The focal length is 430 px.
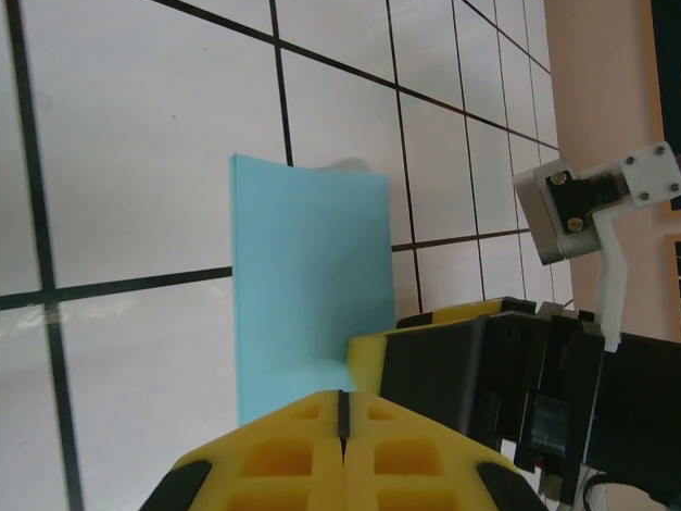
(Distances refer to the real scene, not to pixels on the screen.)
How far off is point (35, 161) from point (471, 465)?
0.133 meters

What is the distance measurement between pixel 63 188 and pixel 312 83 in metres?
0.126

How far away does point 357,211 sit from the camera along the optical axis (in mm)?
230

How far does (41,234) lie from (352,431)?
104mm

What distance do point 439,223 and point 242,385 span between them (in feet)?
0.607

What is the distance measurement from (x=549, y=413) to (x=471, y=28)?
1.112 feet

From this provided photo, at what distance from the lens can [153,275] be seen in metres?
0.143

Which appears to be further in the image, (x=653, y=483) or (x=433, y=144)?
(x=433, y=144)

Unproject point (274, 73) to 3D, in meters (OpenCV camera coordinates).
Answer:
(-0.030, -0.081, 0.191)

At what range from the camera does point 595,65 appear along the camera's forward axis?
58.4 centimetres

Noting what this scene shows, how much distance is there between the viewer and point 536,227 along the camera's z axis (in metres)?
0.174

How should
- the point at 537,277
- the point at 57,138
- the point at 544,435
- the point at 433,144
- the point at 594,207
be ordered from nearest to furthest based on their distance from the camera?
the point at 57,138
the point at 544,435
the point at 594,207
the point at 433,144
the point at 537,277

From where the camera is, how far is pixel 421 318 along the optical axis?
0.802 feet

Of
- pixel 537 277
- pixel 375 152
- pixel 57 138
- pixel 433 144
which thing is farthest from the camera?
pixel 537 277

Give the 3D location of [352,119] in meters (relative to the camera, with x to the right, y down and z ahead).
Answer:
(0.006, -0.074, 0.232)

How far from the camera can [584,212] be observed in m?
0.167

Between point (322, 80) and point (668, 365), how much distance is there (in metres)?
0.192

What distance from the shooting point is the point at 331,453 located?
6.6 cm

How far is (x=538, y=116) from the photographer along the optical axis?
0.509 meters

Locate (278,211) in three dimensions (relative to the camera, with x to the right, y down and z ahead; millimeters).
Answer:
(-27, -19, 187)

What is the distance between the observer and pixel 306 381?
193 millimetres

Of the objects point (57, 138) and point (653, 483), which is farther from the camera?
point (653, 483)

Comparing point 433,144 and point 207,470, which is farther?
point 433,144
